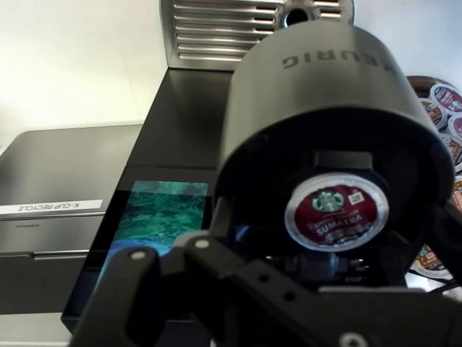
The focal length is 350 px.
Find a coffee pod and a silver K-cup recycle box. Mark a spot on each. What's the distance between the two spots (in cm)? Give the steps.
Coffee pod: pixel (337, 212), depth ≈ 17.0 cm
Silver K-cup recycle box: pixel (44, 179), depth ≈ 42.4 cm
Gap across the image ≈ 29.9 cm
Depth gap = 42.4 − 17.0 = 25.4 cm
Total distance = √(gap across the image² + depth gap²) = √(29.9² + 25.4²) = 39.2 cm
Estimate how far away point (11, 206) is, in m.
0.39
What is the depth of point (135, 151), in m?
0.29
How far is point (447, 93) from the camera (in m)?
0.42
